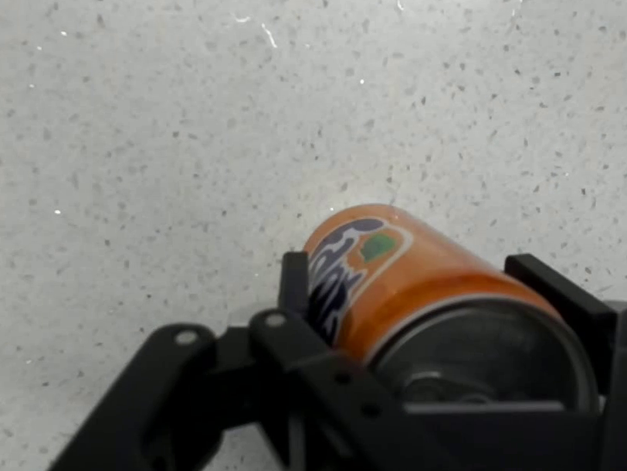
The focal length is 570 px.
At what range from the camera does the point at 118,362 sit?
198 millimetres

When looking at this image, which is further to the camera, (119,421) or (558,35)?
(558,35)

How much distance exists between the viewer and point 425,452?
0.078 m

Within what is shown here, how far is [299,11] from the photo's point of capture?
0.190m

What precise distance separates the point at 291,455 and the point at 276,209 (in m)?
0.104

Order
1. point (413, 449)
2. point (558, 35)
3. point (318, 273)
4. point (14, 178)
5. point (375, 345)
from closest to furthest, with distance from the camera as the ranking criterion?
1. point (413, 449)
2. point (375, 345)
3. point (318, 273)
4. point (14, 178)
5. point (558, 35)

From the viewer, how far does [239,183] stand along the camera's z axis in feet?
0.641

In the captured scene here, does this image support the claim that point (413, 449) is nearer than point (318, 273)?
Yes

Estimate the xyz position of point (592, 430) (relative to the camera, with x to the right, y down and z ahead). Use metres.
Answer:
(0.044, 0.031, 0.091)

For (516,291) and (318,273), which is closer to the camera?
(516,291)

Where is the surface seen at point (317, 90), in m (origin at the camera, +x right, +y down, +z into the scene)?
(0.001, -0.050, 0.195)

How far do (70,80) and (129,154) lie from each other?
0.029 metres

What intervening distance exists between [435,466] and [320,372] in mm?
28

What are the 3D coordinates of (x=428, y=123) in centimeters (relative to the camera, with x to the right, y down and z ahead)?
(4.2, -4.0, 20.4)

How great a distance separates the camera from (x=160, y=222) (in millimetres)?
193

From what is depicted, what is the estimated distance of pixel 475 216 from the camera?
21.4cm

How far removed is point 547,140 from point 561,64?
0.091 ft

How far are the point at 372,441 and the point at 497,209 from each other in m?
0.152

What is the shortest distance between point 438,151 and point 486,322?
101mm

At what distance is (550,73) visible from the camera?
0.685ft

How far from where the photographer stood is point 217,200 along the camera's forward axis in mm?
195

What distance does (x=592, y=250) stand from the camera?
22.4cm

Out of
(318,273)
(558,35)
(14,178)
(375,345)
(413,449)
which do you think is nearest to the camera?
(413,449)
